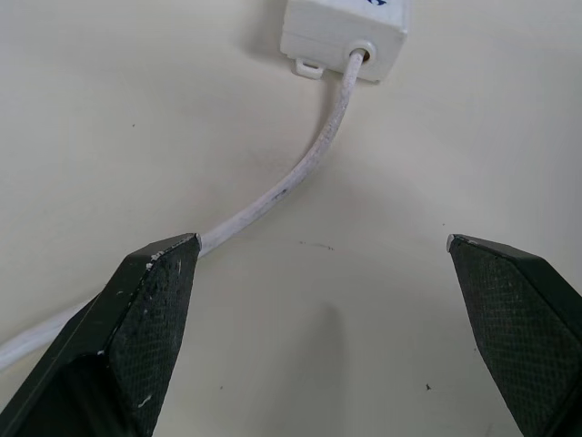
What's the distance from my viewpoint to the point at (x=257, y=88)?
Somewhere near 15.8 cm.
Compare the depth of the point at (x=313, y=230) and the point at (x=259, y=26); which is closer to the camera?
It looks like the point at (x=313, y=230) is nearer.
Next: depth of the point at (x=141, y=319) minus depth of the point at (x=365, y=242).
Roughly -6.8 cm.
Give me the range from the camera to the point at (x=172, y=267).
It's roughly 8.0 cm from the lens.
